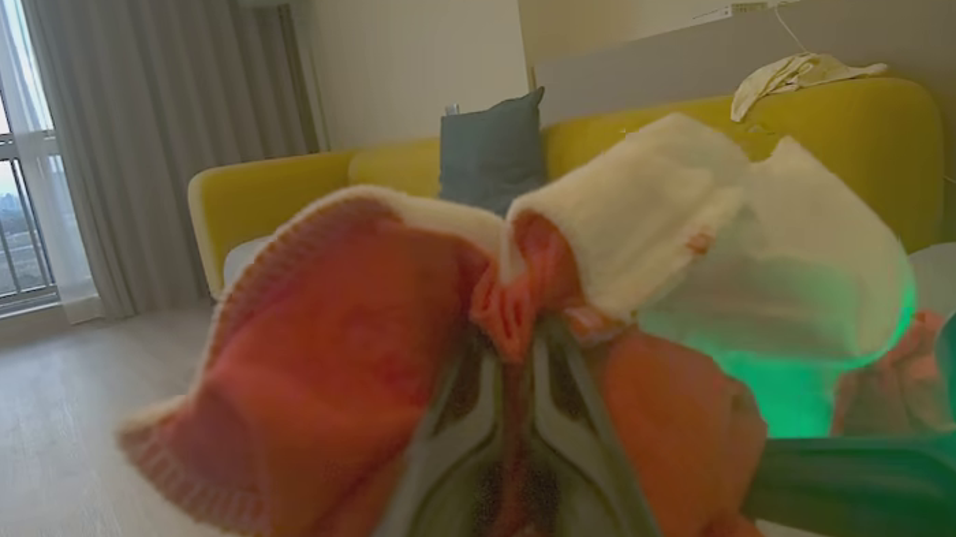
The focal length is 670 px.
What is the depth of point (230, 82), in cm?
351.8
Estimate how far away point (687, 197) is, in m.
0.110
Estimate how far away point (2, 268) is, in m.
3.040
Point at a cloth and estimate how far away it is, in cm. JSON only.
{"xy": [802, 71], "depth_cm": 144.9}
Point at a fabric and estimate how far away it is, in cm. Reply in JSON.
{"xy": [171, 78], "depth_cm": 332.6}
